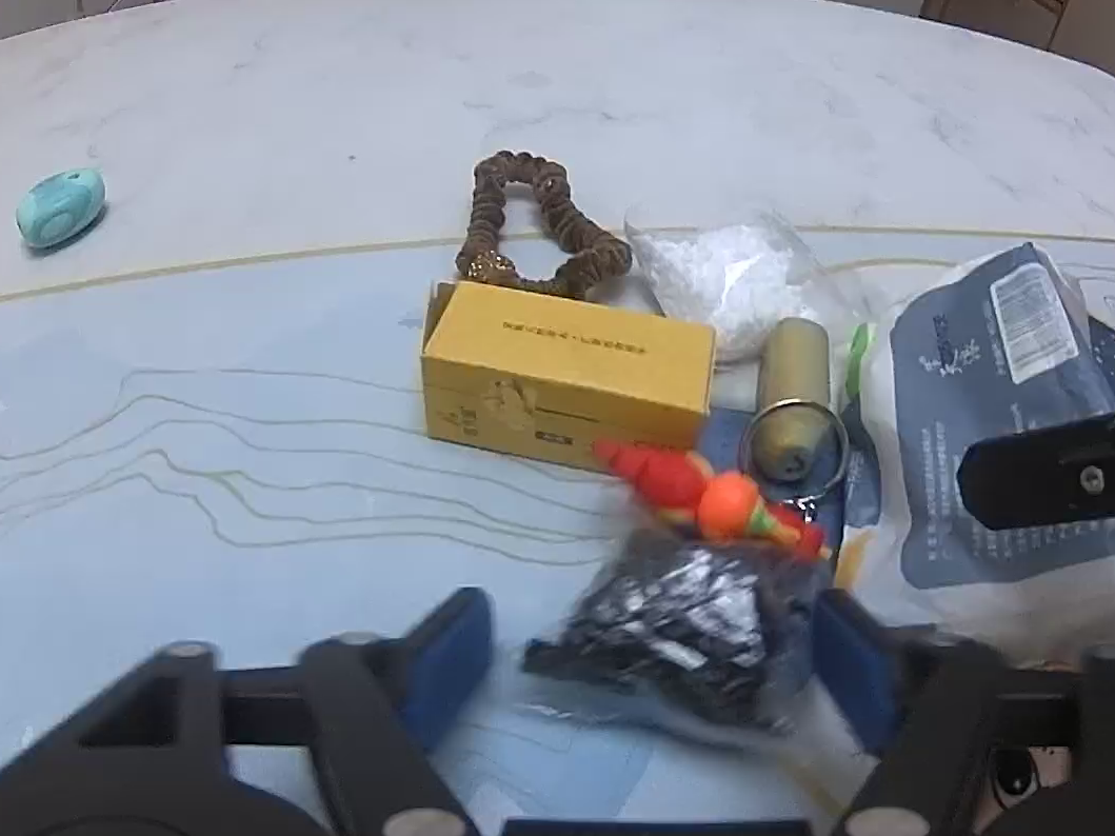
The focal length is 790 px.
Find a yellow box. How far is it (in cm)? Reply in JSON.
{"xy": [532, 375], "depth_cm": 18.3}
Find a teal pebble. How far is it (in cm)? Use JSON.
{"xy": [64, 204], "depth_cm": 22.2}
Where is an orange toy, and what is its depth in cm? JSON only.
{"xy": [678, 484], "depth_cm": 17.0}
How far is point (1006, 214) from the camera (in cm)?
34.2
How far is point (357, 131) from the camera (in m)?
0.301
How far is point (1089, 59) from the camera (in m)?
2.092
